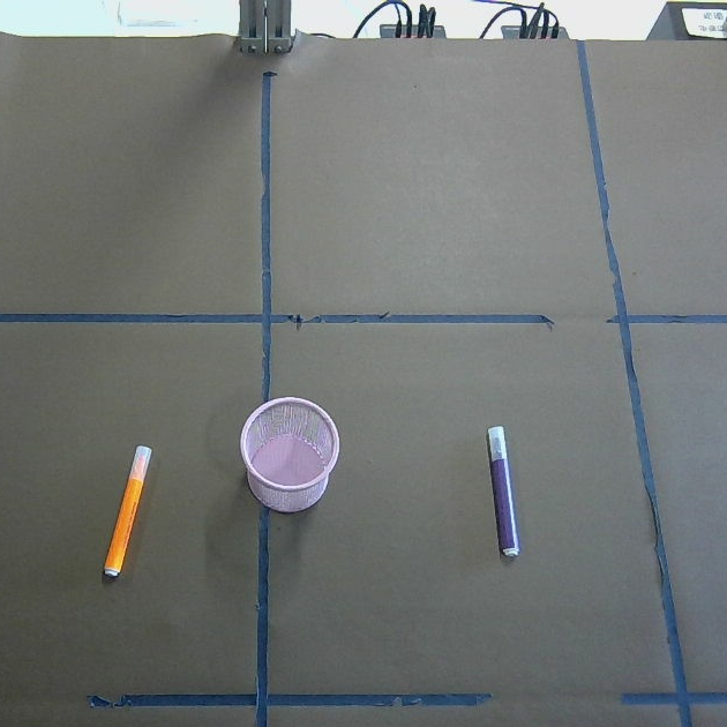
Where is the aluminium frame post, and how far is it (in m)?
(265, 25), 0.988 m
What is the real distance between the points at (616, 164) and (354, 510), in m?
0.543
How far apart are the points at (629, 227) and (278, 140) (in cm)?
42.9
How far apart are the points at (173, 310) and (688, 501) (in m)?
0.580
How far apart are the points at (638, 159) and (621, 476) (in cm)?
40.7
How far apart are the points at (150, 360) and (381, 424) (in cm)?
26.0
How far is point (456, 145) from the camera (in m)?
0.983
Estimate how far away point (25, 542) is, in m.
0.808
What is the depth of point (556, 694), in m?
0.762
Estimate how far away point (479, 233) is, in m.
0.942
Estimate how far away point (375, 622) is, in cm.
78.5
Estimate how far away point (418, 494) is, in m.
0.828
